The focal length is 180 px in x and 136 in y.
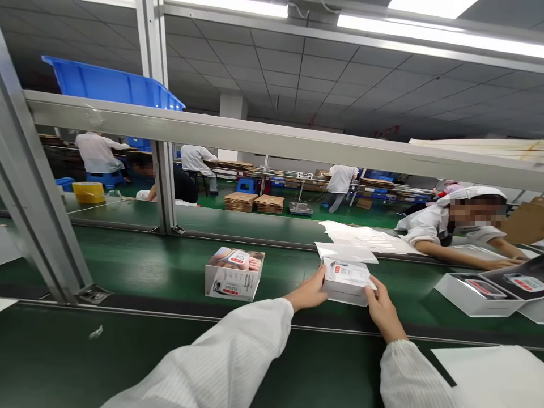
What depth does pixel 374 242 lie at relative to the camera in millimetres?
832

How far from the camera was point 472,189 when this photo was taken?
0.806 m

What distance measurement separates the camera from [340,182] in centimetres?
335.9

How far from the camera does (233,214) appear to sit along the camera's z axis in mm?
3101

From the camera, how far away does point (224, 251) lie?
47.1 cm

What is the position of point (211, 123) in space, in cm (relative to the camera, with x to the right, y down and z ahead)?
(-8.3, -14.7, 25.6)

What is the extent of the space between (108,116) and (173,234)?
60.3cm

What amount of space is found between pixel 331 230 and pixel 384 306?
0.580m

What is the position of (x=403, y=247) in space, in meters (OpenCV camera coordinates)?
(0.644, 0.281, 0.818)

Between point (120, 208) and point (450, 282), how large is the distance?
1.696 m

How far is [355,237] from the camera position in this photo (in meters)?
0.866

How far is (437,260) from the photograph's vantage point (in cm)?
74.0

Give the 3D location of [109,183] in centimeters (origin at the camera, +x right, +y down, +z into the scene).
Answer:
(-355.7, -58.6, 426.8)

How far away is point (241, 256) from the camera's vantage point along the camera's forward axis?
0.451 m

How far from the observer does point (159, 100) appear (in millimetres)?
327
